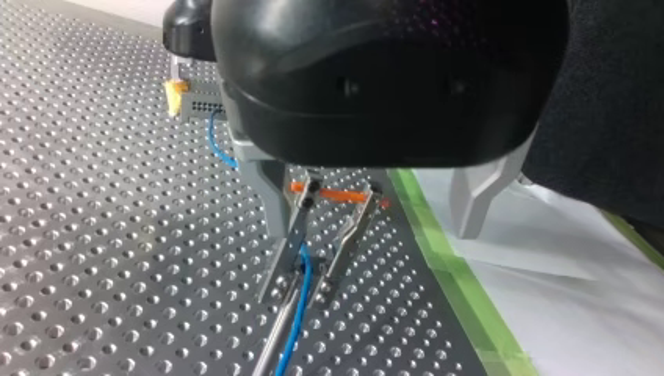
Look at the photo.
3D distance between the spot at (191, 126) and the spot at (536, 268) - 41.1 centimetres.
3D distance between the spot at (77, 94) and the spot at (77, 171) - 13.5 centimetres.
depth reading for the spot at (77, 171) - 38.9 centimetres.
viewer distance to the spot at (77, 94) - 48.2 centimetres.
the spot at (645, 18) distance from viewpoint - 66.8 centimetres.
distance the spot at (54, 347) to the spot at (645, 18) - 79.3 centimetres.
